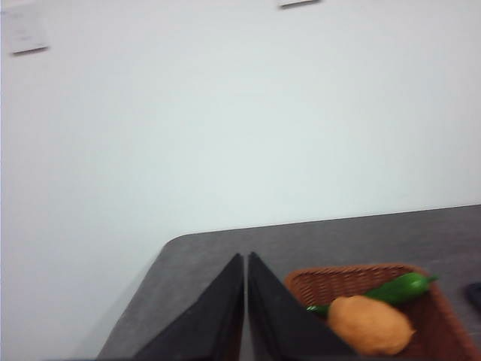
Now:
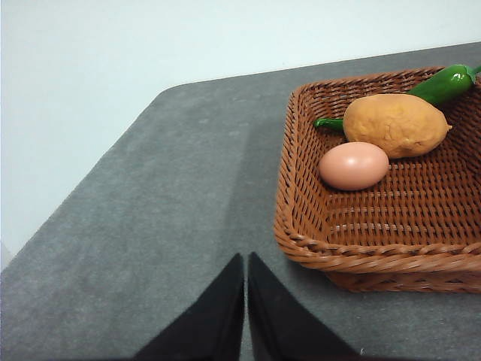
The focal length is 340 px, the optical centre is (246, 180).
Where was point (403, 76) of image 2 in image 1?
[375, 270]
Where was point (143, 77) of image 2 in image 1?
[150, 228]
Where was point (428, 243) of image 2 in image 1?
out of view
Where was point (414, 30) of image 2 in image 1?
[381, 198]
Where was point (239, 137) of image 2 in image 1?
hidden
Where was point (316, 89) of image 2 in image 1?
[305, 276]
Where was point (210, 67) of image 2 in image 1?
[211, 221]
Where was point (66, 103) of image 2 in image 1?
[77, 249]
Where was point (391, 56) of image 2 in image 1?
[364, 219]
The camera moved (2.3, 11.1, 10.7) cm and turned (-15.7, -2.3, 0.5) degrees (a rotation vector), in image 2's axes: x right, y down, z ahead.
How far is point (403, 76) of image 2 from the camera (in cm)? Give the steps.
Match in image 1: (375, 270)
Lens distortion: small
Corrected for the turn = (375, 270) rotated by (15.7, 2.3, -0.5) degrees = (387, 174)
Shift in y = 174 - 76 = 98 px
Pixels from centre = 174 - 180 = -6 px
Depth = (focal length * move down - pixels from centre * move ahead) / shift = (340 * 11.1 - (-6) * 10.7) / 98 = (3774 - (-64.2)) / 98 = 3838.2 / 98 = 39.2 cm
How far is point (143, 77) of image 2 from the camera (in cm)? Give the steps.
Match in image 1: (150, 228)
Lens distortion: small
Corrected for the turn = (150, 228) rotated by (15.7, 2.3, -0.5) degrees = (165, 135)
Shift in y = 135 - 77 = 58 px
Pixels from centre = 135 - 180 = -45 px
Depth = (focal length * move down - pixels from centre * move ahead) / shift = (340 * 11.1 - (-45) * 10.7) / 58 = (3774 - (-481.5)) / 58 = 4255.5 / 58 = 73.4 cm
